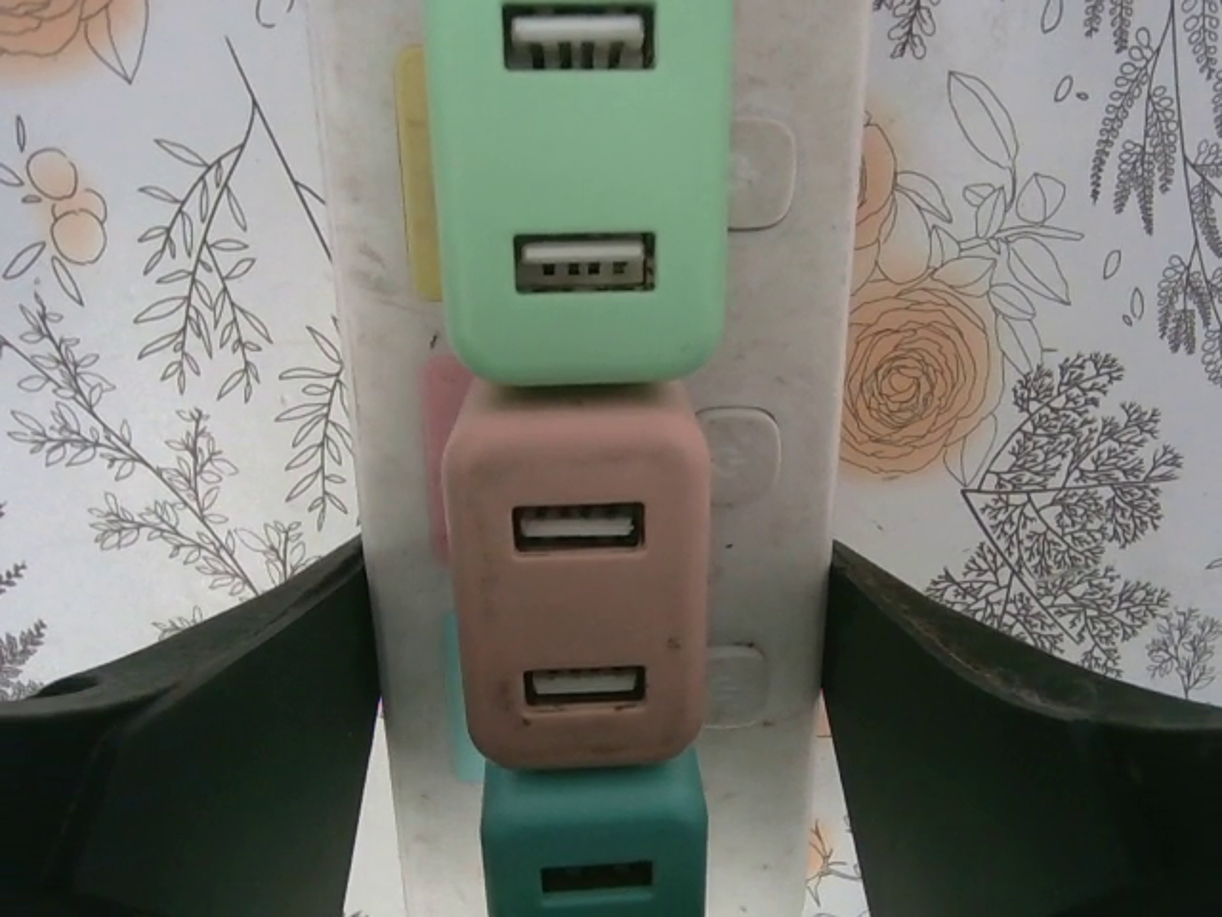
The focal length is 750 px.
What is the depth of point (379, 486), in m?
0.114
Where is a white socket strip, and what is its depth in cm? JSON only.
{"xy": [766, 396], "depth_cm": 11.3}
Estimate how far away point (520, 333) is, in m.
0.081
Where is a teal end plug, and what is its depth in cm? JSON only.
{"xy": [579, 841], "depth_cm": 9.3}
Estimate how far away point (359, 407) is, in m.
0.111
